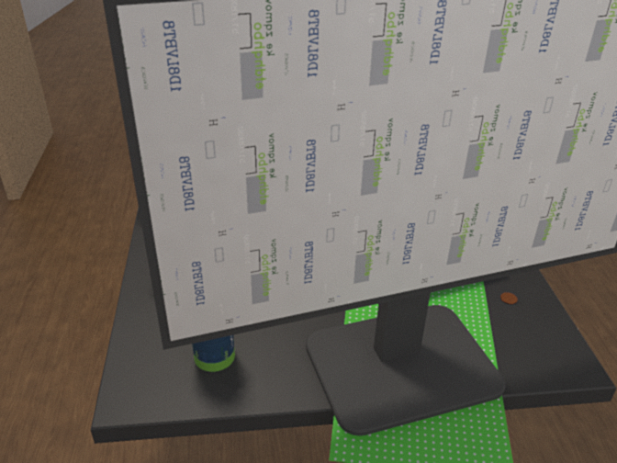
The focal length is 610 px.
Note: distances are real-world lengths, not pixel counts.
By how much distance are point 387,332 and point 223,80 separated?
0.392 meters

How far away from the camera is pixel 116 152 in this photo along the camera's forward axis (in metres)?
2.785

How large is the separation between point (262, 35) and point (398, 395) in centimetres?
45.8

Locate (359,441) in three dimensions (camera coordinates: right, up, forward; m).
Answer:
(0.058, -0.239, 0.694)

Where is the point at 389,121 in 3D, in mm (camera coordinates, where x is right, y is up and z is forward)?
(75, 102, 565)

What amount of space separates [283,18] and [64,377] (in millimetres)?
1519

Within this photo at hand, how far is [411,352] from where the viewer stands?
787 mm

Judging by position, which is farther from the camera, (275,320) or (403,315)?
(403,315)

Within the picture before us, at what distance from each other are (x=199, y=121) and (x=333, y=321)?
0.427 metres

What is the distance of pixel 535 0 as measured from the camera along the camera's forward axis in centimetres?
54.1

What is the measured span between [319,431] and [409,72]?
1236 mm

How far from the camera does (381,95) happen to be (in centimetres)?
54.6

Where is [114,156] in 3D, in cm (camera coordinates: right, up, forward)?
(-87.5, 33.7, 275.7)

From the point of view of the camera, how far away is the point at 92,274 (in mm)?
2085

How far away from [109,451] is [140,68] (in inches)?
51.53

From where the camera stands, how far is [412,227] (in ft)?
2.131

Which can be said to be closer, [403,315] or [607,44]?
[607,44]

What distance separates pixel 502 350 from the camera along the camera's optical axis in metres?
0.813

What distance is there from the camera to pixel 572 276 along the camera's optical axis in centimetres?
211.9

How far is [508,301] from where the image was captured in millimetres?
889
